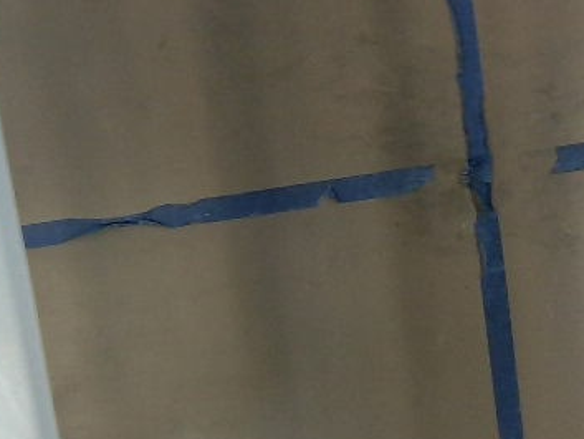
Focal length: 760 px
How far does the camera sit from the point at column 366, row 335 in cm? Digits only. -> 30.8
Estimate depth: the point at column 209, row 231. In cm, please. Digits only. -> 30.9
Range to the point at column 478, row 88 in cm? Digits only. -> 28.7
